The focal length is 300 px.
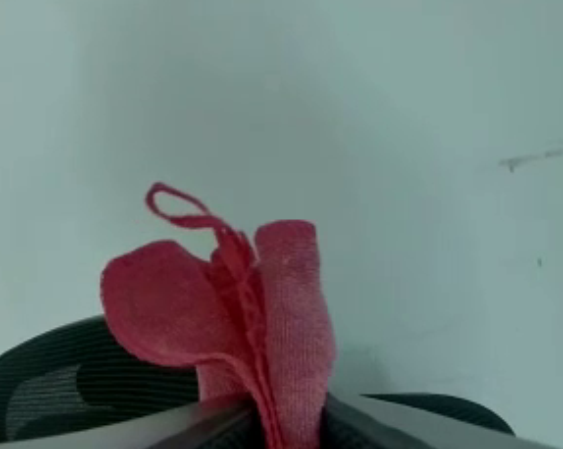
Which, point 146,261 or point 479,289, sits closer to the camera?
point 146,261

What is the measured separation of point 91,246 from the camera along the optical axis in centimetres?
30.0

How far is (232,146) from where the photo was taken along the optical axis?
0.266 meters

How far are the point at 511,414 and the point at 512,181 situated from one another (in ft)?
0.798

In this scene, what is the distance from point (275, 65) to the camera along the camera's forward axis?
0.840ft

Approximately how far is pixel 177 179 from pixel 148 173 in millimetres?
35

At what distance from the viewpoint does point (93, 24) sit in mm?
290

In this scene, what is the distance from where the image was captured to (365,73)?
0.242 metres

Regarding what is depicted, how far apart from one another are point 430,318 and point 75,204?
1.278 feet

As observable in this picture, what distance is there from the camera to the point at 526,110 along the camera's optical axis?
0.711 ft

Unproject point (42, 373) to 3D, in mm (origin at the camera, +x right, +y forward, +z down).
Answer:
(-186, 178, 111)

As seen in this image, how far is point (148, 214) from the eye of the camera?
284mm

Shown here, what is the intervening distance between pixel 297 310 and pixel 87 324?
0.176m

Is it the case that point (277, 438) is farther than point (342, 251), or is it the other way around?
point (342, 251)

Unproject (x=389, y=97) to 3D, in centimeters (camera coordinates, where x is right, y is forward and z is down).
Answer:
(9.2, 24.0, -11.2)

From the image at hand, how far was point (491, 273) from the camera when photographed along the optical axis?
9.08 inches

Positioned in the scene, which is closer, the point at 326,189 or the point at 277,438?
the point at 277,438

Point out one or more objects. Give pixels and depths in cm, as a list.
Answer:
- red woven cloth [252,320]: 9.5 cm
